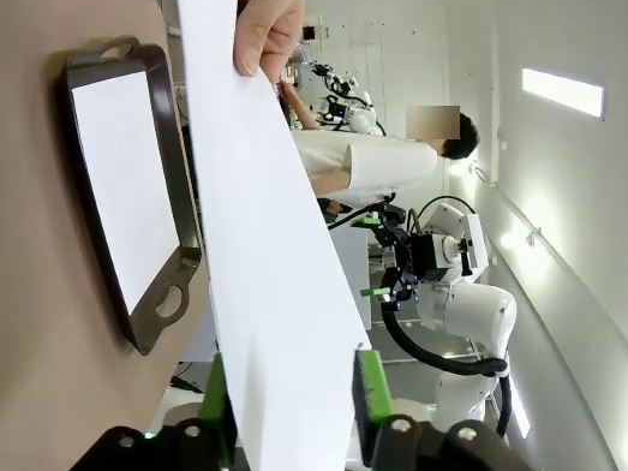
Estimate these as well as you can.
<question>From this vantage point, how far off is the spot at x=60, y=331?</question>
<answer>roughly 38.9 cm</answer>
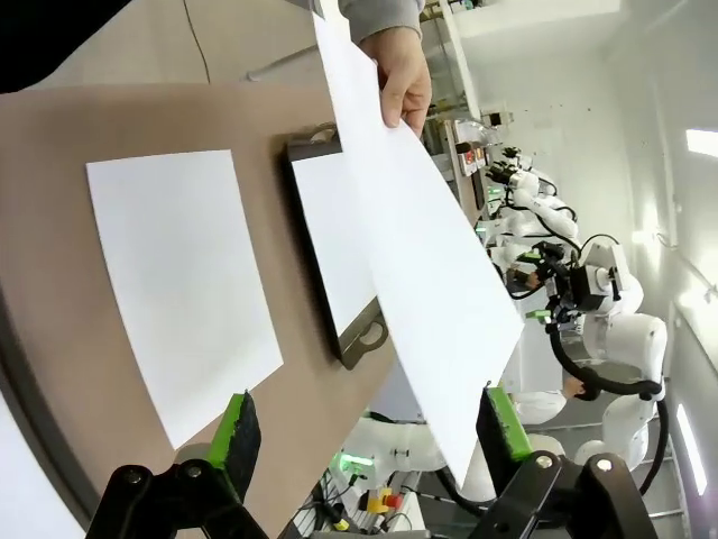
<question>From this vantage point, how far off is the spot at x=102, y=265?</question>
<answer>roughly 31.9 cm</answer>
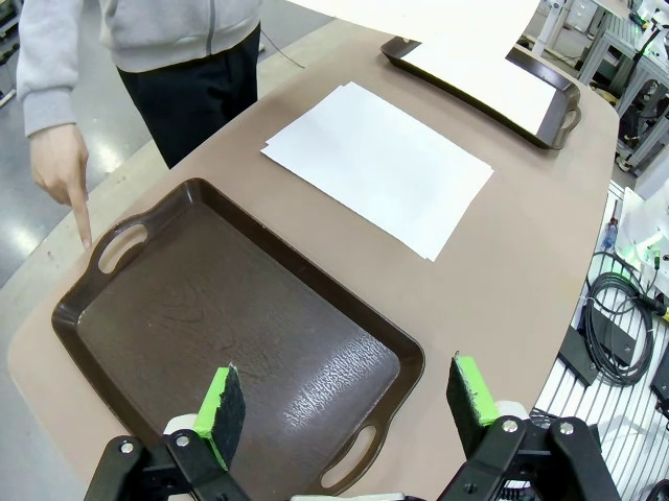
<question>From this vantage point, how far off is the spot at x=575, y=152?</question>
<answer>roughly 59.9 cm</answer>
